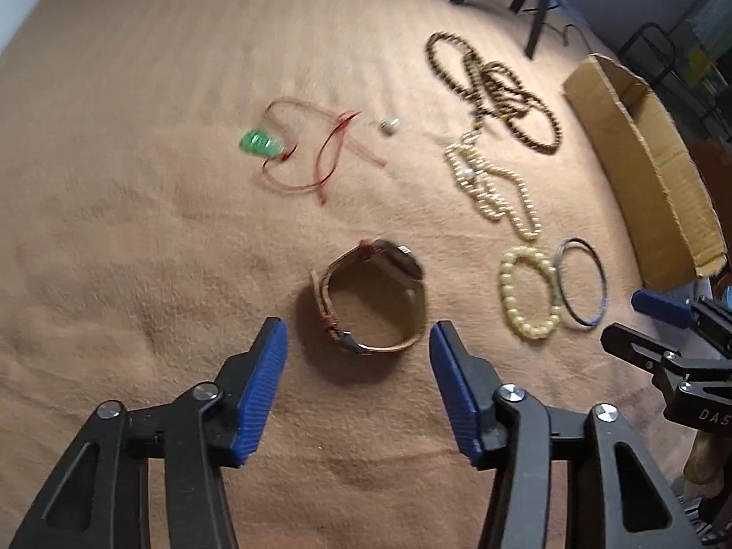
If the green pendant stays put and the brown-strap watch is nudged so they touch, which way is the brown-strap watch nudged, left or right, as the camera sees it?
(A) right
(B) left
B
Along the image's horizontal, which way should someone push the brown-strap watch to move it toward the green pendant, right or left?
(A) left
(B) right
A
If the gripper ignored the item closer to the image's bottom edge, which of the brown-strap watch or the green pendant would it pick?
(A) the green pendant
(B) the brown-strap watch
A
